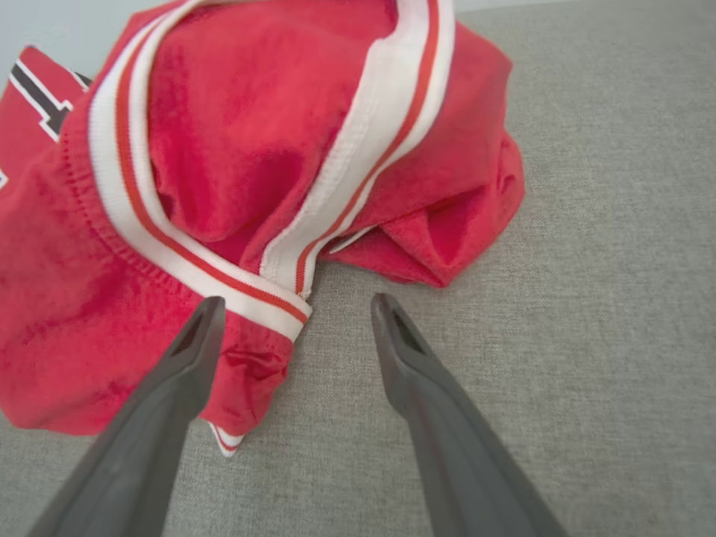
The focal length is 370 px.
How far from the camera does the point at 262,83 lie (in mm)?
96

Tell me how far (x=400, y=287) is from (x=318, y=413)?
0.201 ft

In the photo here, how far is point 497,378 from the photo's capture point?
0.135m

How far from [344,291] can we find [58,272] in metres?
0.105

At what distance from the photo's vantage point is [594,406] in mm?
129

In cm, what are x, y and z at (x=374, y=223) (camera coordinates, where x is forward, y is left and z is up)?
(13.0, -0.5, 1.6)

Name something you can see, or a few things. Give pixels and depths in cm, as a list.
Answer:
- grey cushion (616, 262): 15.5 cm
- crumpled red garment (236, 150): 9.6 cm

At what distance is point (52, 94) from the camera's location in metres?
0.118

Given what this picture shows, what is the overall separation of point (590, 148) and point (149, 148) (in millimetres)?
192

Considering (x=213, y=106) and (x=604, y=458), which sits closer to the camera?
(x=213, y=106)

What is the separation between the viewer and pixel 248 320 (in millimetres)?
123

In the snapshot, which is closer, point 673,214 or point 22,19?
point 673,214

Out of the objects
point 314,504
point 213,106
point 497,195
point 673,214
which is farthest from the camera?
point 673,214

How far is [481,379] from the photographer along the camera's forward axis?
0.136 metres

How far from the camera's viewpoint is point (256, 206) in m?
0.107

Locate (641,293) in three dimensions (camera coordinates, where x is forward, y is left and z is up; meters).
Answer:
(0.147, -0.106, -0.010)

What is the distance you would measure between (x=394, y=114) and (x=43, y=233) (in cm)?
10.9

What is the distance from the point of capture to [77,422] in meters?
0.120
